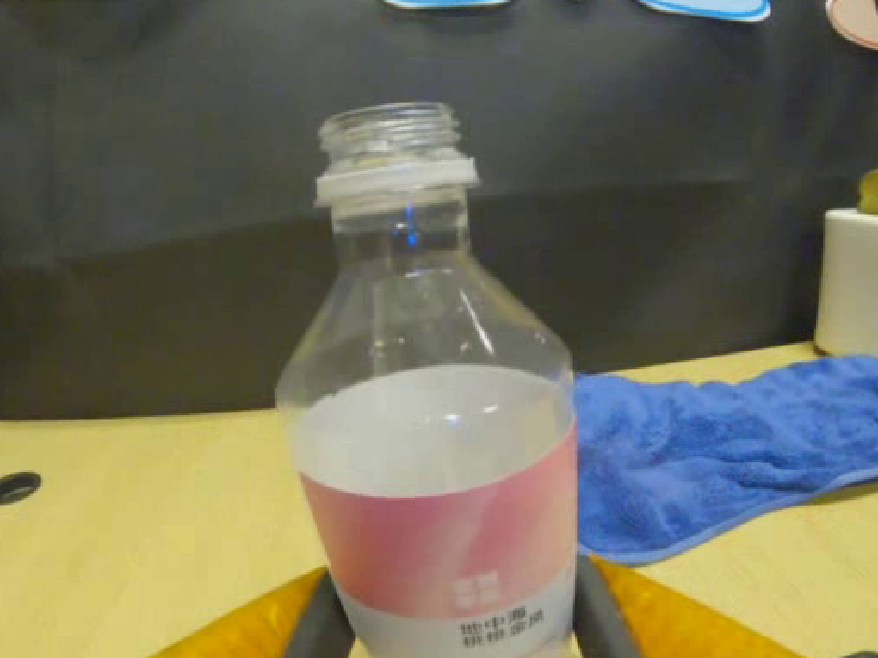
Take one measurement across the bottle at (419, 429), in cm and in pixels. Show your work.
True size ≈ 5.4 cm
Edge pixels: (290, 437), (571, 421)
Size in pixels = √((571 − 290)² + (437 − 421)²) = 281 px
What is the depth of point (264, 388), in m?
0.47
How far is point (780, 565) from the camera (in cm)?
21.8
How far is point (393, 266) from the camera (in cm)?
10.0
